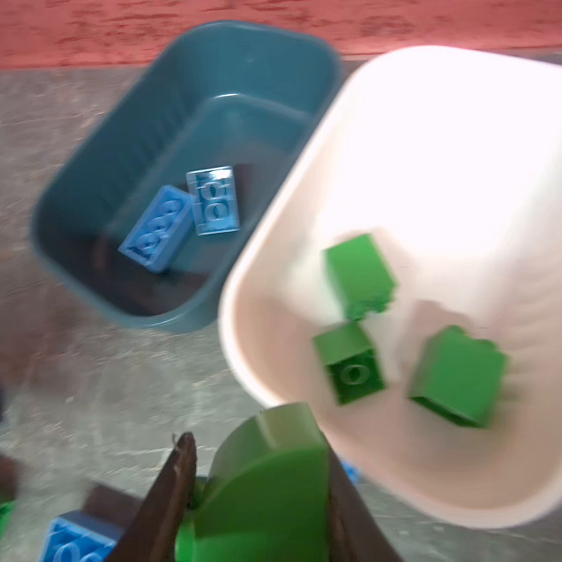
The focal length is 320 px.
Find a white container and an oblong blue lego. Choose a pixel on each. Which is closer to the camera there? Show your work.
White container: at (493, 160), depth ≈ 23.9 cm
Oblong blue lego: at (81, 537), depth ≈ 19.0 cm
Comparison: 19.0 < 23.9
Closer: oblong blue lego
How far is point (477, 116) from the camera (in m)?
0.227
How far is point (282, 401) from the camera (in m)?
0.150
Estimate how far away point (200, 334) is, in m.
0.241
